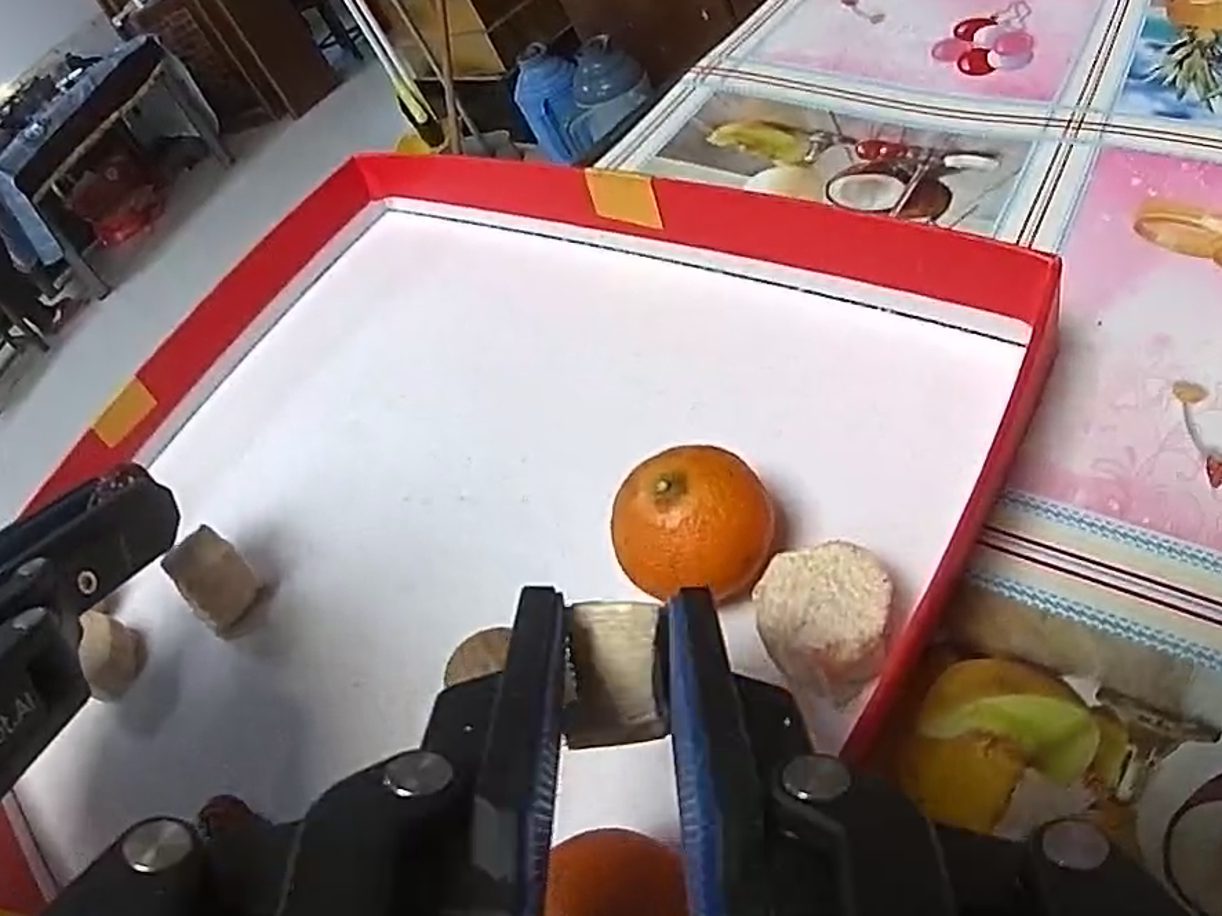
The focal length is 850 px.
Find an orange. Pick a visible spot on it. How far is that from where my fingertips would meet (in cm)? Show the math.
Where the fingertips would meet: at (615, 636), depth ≈ 12.9 cm
Orange: at (690, 516), depth ≈ 15.3 cm
Forward = object depth - fingertip depth = 15.3 - 12.9 = 2.4 cm
Right of the fingertips ≈ 1.4 cm
Down from the fingertips ≈ -1.6 cm
Straight-line distance = √(forward² + right² + down²) = √(2.4² + 1.4² + (-1.6)²) = 3.2 cm
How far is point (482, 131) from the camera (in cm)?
213.9
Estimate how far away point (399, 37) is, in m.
2.14
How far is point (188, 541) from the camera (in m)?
0.20
